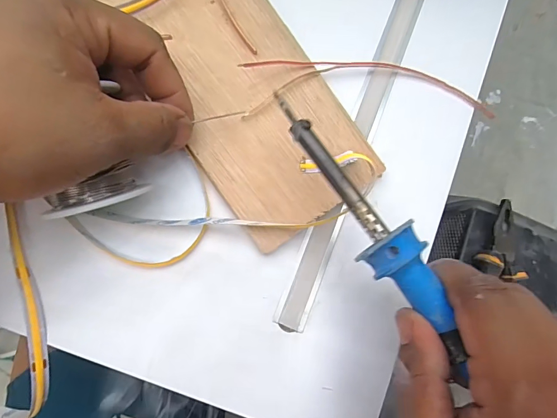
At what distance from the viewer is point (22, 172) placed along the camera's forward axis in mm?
134

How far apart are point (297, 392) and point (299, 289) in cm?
5.8

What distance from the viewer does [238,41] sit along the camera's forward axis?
236 mm

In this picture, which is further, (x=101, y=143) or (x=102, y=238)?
(x=102, y=238)

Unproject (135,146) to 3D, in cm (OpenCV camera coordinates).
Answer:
(-5.9, -2.6, 16.0)

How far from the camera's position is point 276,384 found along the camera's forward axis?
219 millimetres

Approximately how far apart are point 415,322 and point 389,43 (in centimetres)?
19.2

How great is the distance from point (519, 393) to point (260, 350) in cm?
12.9

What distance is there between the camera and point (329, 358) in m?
0.228

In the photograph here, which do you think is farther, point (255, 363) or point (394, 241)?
point (255, 363)

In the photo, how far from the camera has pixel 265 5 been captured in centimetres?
24.4

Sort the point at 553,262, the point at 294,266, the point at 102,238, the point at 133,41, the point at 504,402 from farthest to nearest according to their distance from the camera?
the point at 553,262
the point at 294,266
the point at 102,238
the point at 133,41
the point at 504,402

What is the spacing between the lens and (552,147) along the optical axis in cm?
81.3

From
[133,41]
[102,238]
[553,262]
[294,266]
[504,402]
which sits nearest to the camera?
[504,402]

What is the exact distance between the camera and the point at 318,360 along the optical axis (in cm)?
22.7

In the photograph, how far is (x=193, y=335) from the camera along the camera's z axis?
0.215 meters

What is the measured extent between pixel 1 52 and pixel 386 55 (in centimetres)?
22.3

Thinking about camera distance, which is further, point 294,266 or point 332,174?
point 294,266

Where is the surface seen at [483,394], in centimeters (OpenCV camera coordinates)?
(7.6, 6.9, 14.2)

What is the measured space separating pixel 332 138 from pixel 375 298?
0.330ft

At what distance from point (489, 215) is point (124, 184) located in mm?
406

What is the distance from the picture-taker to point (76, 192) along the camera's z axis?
17.8 cm

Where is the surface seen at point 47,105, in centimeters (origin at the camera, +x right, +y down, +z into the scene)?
(-7.9, -3.5, 13.1)
